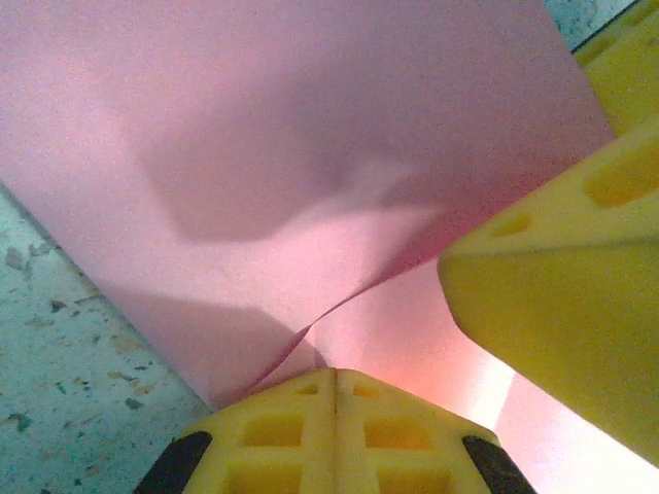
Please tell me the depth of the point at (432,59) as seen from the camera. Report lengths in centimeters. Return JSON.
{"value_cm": 9.7}
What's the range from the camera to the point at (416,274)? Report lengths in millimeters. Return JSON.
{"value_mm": 101}
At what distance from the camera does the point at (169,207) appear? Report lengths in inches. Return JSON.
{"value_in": 2.9}
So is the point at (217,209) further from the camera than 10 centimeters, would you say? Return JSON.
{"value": false}
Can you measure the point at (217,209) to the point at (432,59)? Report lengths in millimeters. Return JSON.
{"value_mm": 63}
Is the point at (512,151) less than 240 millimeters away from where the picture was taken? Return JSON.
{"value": true}
